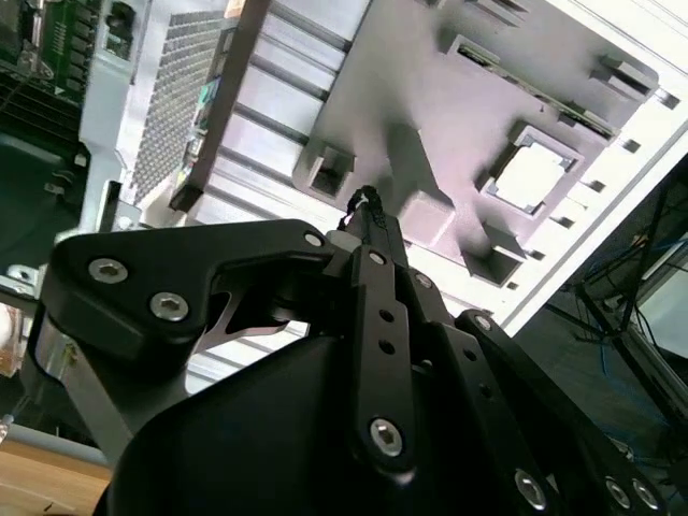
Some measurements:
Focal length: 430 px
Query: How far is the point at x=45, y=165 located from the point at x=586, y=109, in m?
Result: 0.419 metres
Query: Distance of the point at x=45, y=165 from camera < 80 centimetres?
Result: yes
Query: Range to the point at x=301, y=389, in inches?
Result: It's about 3.0 inches away.
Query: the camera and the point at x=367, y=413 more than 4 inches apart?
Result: no
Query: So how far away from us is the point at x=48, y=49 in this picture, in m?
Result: The point at x=48, y=49 sits about 0.306 metres away.
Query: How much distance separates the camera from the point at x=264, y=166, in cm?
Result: The point at x=264, y=166 sits about 36.8 centimetres away.
